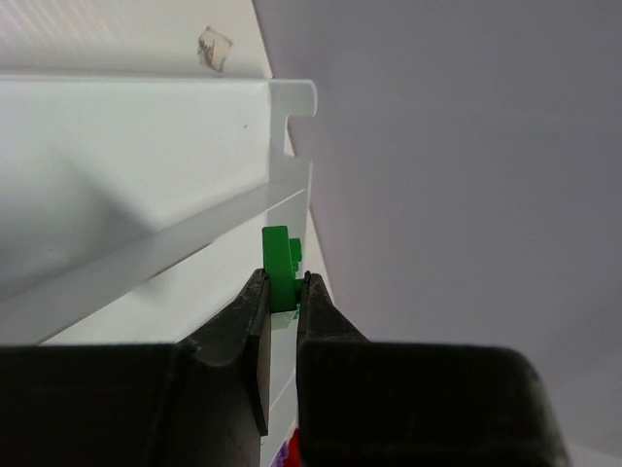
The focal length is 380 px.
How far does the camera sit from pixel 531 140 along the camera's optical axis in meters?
0.260

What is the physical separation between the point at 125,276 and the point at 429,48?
0.703ft

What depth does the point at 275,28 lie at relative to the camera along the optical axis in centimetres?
25.5

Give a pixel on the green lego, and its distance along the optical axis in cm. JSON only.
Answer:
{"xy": [280, 264], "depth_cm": 13.7}

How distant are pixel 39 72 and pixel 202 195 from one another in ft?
0.362

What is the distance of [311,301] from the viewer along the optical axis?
10.7 cm

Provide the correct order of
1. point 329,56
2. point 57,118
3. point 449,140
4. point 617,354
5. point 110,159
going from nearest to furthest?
point 57,118 → point 110,159 → point 329,56 → point 449,140 → point 617,354

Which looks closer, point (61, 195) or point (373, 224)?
point (61, 195)

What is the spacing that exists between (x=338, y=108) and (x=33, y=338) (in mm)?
246

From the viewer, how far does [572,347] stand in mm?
482

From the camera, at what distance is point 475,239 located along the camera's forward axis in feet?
1.218

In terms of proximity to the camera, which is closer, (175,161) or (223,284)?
(175,161)

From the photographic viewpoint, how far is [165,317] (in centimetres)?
22.5

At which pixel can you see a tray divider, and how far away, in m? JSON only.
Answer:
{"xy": [147, 253], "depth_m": 0.185}

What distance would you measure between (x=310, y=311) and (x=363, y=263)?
400 millimetres

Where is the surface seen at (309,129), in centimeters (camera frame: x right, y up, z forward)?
(0.5, 9.2, 32.6)

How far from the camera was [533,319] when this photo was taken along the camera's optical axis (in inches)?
18.09

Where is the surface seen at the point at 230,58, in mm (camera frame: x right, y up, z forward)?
(-45, 109, 232)

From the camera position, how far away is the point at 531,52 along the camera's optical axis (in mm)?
213
